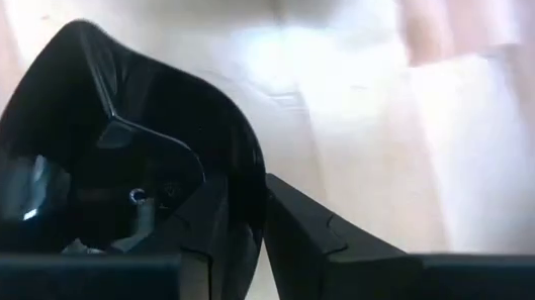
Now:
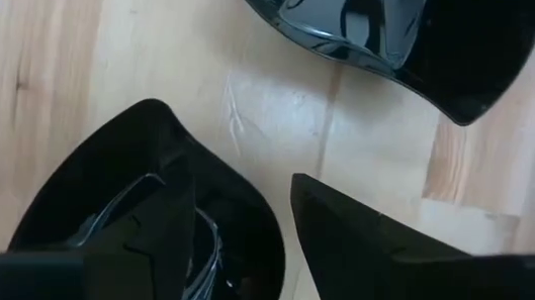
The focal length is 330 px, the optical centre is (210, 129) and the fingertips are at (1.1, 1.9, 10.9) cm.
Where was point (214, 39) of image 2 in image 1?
[138, 9]
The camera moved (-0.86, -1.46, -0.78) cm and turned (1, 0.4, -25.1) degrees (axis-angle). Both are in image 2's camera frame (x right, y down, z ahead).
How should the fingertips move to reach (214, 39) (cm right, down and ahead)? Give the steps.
Same point in image 1: (138, 9)
Lens distortion: small
Without the rotation = (138, 9) rotated by (-1, -0.4, 25.1) degrees = (192, -4)
Disparity in y = -4 - 39 = -43 px
Pixels from centre = -4 - 129 = -133 px
Depth = (focal length * move down - pixels from centre * move ahead) / disparity = (330 * (-1.46) - (-133) * (-0.78)) / (-43) = (-481.8 - 103.74) / (-43) = -585.54 / (-43) = 13.6 cm
Right of the camera = (x - centre x) * depth / focal length = (214 - 210) * 13.6 / 330 = 0.2 cm
Down from the camera = (y - centre y) * depth / focal length = (39 - 129) * 13.6 / 330 = -3.7 cm
From the fingertips = (right, down, depth) - fingertips = (0.2, -3.7, 13.6) - (1.1, 1.9, 10.9) = (-0.9, -5.6, 2.7) cm
Between the fingers? no
